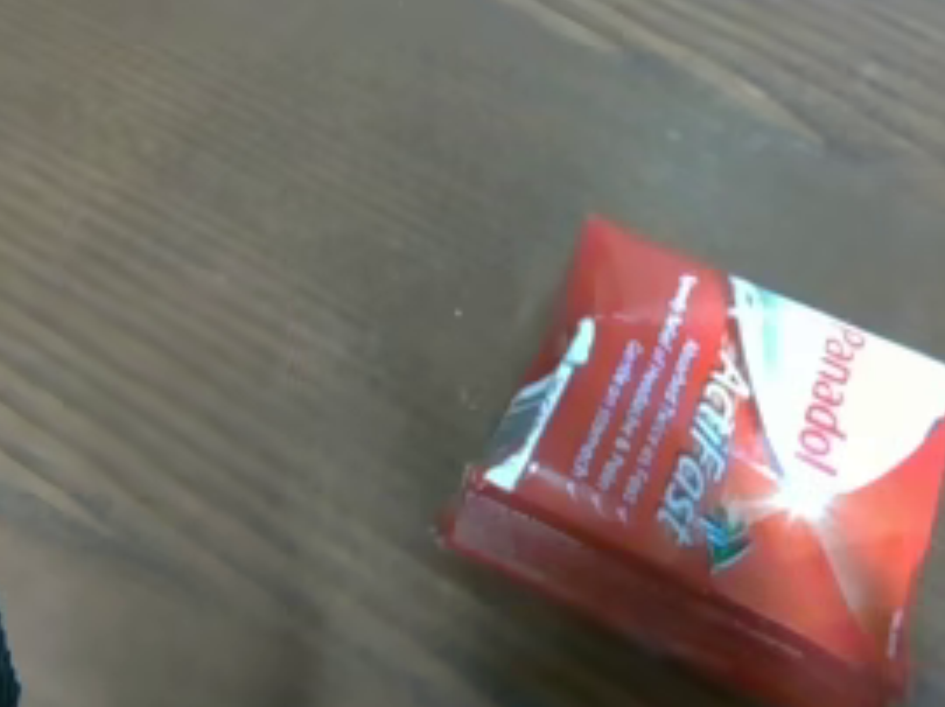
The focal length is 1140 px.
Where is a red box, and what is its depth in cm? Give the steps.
Pixel: (708, 477)
Edges: (531, 381), (917, 562)
Size in pixels = sqrt((917 - 531)**2 + (562 - 381)**2) = 426 px
Physical size ~ 7.7 cm
Depth = focal length * physical size / size in pixels = 1140 * 7.7 / 426 = 20.6 cm
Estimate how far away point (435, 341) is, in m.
0.253
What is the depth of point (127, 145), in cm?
27.4
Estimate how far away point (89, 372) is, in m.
0.235
